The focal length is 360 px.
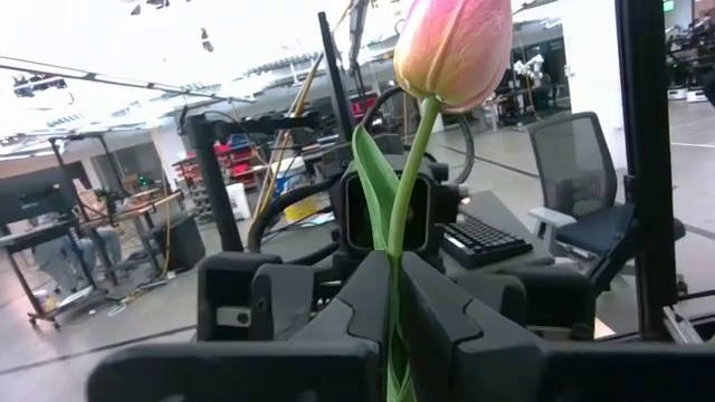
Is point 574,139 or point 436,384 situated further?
point 574,139

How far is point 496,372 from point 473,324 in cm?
1.9

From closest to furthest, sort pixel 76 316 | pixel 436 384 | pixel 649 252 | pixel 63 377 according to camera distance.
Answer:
1. pixel 436 384
2. pixel 649 252
3. pixel 63 377
4. pixel 76 316

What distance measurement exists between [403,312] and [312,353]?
5.8 centimetres

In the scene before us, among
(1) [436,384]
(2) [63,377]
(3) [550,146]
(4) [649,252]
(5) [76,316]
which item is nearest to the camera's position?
(1) [436,384]

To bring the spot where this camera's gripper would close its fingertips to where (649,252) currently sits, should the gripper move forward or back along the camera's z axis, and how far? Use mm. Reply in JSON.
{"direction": "forward", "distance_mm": 355}

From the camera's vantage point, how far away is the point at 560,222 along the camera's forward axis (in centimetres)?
170.2

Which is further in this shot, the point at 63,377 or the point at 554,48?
the point at 554,48

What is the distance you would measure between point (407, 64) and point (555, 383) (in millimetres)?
91

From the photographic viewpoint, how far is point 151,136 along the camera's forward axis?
4.288m

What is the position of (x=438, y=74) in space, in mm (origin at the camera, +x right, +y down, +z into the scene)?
(22, -37, 102)

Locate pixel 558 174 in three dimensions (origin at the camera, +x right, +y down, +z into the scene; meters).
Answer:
(0.965, -0.145, 1.758)

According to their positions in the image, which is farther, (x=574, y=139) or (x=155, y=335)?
(x=155, y=335)

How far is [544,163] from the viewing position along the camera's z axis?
174.1cm

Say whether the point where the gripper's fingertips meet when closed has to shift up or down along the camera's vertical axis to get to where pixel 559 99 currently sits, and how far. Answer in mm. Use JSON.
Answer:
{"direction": "up", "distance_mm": 1328}

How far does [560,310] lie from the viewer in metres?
0.184

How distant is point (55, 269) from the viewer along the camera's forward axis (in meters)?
3.461

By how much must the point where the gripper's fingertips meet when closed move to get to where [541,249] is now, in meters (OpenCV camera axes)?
(0.366, 0.075, 0.639)

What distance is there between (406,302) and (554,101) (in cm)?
522.1

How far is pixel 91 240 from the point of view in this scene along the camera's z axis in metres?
3.671

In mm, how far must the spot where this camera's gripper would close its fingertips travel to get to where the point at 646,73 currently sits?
435

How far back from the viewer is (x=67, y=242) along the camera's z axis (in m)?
3.503

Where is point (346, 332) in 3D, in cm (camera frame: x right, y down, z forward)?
(-0.2, 2.1, 6.1)

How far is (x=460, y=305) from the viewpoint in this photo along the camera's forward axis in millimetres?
71

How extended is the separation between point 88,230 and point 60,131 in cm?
123.1

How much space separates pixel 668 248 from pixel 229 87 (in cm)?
417.4

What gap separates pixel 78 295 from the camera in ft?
11.708
